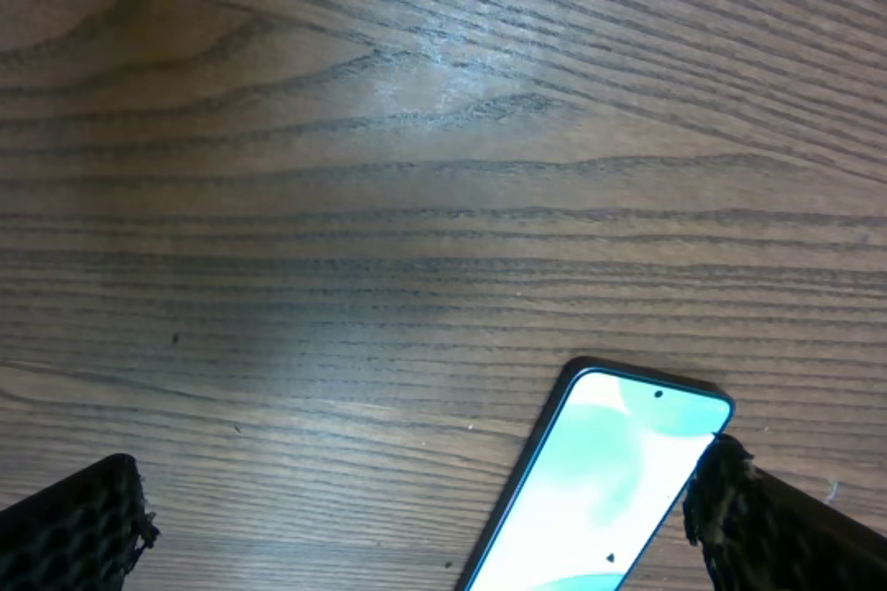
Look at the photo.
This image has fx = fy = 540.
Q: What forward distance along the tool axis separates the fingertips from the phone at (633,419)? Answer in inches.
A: 3.8in.
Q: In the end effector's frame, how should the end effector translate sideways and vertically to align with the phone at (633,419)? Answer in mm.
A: Right: 92mm, down: 64mm.
